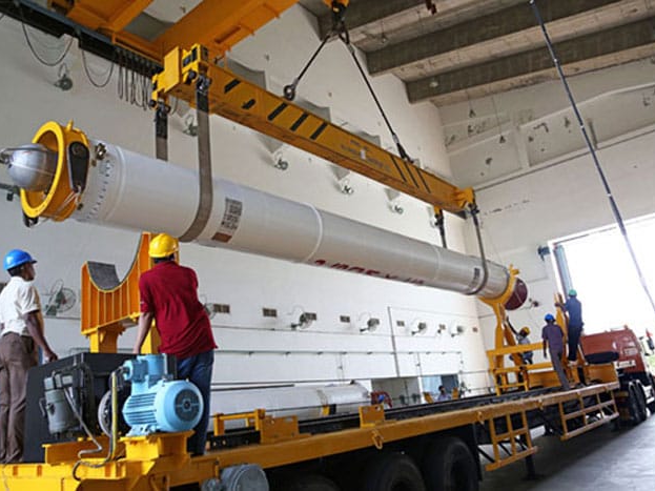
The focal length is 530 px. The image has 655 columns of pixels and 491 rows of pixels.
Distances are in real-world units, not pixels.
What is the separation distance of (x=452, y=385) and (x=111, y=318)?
12288mm

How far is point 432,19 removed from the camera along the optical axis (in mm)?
13932

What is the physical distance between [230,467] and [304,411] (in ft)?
17.7

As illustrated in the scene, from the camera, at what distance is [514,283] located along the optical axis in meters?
8.66

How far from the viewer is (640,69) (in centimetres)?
1527

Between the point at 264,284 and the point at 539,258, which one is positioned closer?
the point at 264,284

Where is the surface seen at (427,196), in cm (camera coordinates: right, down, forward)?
(144, -71, 771)

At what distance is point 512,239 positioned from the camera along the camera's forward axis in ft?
55.3

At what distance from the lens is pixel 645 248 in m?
15.2

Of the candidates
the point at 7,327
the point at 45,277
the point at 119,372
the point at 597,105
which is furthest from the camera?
the point at 597,105

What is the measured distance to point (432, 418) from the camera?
440cm

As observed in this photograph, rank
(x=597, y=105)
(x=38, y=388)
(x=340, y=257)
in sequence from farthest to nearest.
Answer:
(x=597, y=105), (x=340, y=257), (x=38, y=388)

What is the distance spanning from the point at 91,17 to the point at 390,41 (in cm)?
956

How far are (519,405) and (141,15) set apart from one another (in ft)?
27.5

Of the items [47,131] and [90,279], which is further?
[90,279]

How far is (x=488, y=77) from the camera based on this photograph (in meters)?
15.6

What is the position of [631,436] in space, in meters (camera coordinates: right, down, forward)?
(4.75, 2.99, 8.43)

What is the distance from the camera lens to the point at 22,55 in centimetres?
720

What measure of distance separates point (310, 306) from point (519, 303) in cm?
389

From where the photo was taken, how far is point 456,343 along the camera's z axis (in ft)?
50.4

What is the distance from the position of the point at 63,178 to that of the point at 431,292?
497 inches

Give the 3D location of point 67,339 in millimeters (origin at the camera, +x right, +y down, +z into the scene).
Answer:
(-3321, 1197, 6712)

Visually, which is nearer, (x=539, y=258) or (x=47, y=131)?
(x=47, y=131)
